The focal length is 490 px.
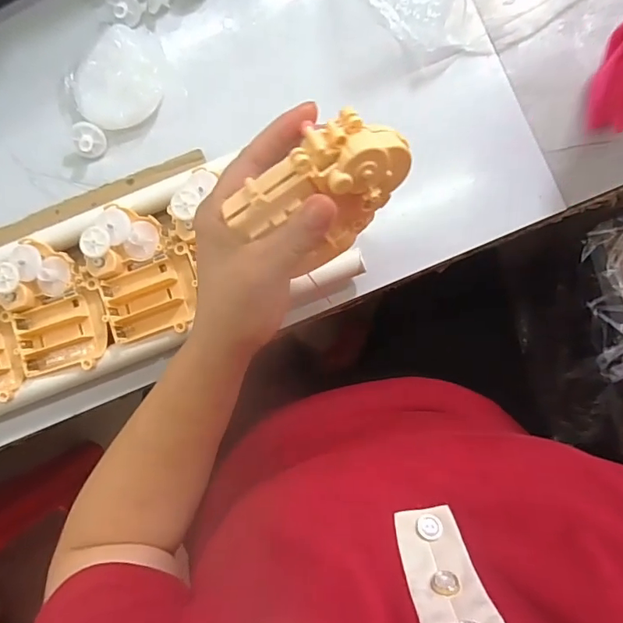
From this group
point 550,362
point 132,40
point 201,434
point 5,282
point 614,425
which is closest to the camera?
point 201,434

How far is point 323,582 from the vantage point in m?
0.221

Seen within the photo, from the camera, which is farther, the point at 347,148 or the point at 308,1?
the point at 308,1

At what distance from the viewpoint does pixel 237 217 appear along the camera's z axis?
0.826ft

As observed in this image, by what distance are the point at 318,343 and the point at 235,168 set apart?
1.302ft

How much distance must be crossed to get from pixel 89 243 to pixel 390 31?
0.284m

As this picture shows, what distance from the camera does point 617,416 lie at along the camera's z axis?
0.520 m

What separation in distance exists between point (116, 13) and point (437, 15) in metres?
0.256

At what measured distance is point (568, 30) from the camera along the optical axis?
0.387 meters

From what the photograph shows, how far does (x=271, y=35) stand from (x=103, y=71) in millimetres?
139

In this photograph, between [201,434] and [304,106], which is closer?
[304,106]

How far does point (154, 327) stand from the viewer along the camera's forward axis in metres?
0.376

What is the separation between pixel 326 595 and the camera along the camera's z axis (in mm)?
216

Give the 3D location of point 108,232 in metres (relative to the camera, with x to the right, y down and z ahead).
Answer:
(-0.147, -0.057, 0.356)

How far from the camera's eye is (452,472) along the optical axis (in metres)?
0.301

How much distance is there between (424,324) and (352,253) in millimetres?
320

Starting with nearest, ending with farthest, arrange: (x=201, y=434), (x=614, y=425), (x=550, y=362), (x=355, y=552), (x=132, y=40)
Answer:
(x=355, y=552)
(x=201, y=434)
(x=132, y=40)
(x=614, y=425)
(x=550, y=362)

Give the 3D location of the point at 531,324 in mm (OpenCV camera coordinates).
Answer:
(301, 19, 673)

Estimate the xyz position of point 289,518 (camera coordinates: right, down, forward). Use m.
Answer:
(-0.012, 0.109, 0.255)

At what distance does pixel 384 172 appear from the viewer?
0.253 m

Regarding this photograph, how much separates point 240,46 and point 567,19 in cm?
25.9

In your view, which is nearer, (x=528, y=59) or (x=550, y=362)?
(x=528, y=59)

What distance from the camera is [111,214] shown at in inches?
14.34
